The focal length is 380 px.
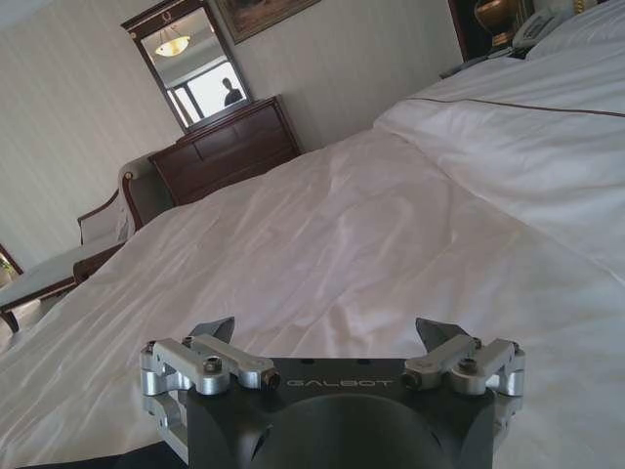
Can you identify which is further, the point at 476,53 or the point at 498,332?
the point at 476,53

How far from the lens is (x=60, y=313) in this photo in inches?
37.90

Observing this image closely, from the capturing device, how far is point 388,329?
1.361 feet

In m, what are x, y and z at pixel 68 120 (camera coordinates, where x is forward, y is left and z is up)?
(3.445, 2.181, 1.074)

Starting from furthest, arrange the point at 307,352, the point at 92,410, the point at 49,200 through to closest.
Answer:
the point at 49,200
the point at 92,410
the point at 307,352

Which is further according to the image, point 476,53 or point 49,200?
point 49,200

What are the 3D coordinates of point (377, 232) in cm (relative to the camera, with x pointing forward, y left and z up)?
(64.6, -11.7, 1.1)

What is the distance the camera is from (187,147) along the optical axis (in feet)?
10.050

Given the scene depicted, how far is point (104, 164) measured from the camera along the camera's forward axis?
11.805 ft

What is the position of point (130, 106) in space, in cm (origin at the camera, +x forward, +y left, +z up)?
(340.0, 159.5, 117.9)

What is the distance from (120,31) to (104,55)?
24.4 cm

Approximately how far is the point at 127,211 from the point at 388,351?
3039 millimetres

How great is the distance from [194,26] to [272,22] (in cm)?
64.2

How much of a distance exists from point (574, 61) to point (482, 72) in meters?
0.436

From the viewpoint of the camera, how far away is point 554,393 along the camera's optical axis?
285mm

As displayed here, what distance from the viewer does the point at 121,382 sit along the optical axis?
554mm

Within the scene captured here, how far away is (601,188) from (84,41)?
12.823 ft

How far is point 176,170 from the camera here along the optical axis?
3.140m

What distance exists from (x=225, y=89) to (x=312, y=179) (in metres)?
2.544

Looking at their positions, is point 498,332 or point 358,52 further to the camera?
point 358,52

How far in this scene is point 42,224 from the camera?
3831 mm

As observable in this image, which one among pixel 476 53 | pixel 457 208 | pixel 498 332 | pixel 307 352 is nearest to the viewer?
pixel 498 332

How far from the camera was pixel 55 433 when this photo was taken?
1.657ft
